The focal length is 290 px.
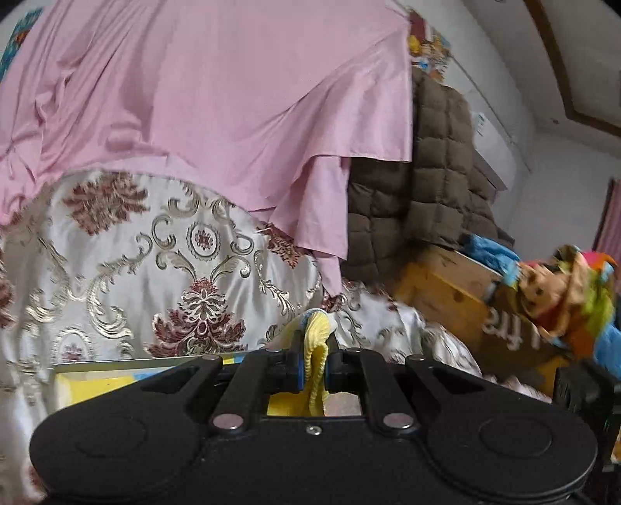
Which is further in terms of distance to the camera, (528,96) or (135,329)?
(528,96)

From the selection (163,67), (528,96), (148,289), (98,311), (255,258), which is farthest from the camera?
(528,96)

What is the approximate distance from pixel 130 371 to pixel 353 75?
87.7 centimetres

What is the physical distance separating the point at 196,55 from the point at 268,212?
0.532 meters

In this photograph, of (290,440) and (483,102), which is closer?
(290,440)

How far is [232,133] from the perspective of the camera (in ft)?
2.549

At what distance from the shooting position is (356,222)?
73.7 cm

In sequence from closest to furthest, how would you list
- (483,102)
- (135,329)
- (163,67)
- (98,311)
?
(98,311) → (135,329) → (163,67) → (483,102)

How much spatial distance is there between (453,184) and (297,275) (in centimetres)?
42.5

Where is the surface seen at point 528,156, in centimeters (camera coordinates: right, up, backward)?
(214.2, 111.9, -216.7)

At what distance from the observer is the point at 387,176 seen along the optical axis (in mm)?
713

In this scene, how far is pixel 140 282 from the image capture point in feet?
1.206

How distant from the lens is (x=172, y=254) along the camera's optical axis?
1.403 feet

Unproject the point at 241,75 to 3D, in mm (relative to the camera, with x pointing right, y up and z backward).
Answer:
(-219, 581, -715)

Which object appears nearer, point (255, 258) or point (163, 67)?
point (255, 258)

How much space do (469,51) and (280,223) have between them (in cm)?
165.7

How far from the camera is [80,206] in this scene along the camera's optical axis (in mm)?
365

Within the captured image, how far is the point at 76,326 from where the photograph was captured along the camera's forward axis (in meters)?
0.274

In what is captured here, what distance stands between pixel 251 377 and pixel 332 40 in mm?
1109

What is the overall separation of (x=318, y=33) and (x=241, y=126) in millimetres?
452

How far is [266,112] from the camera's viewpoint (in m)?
0.803

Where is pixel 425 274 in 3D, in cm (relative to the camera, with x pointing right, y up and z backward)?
(28.0, -1.4, -70.1)

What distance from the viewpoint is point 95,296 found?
310 millimetres
